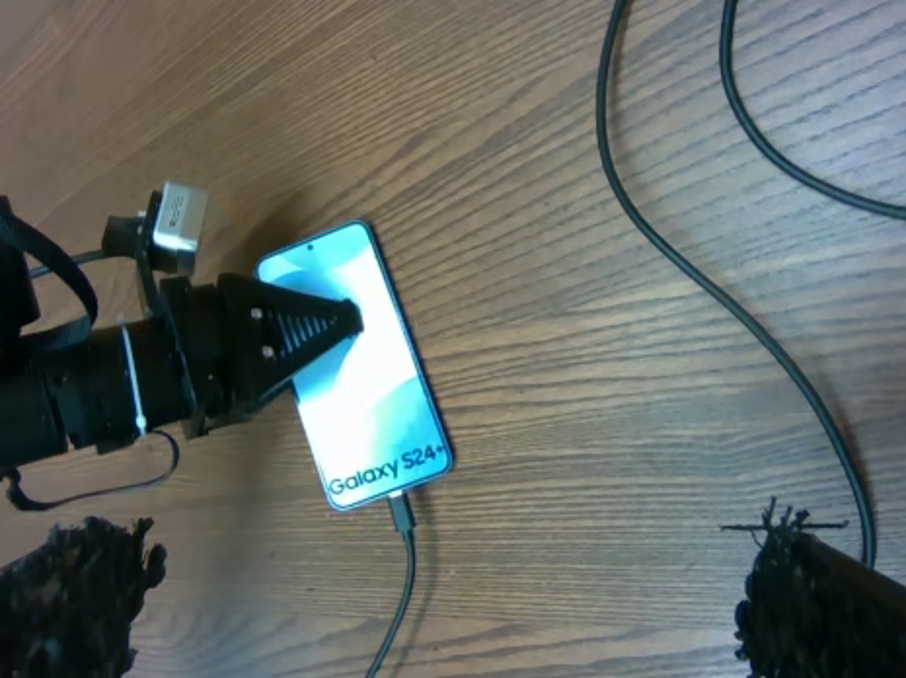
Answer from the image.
The phone at (369, 412) sits 28.9cm from the gripper's fingertips.
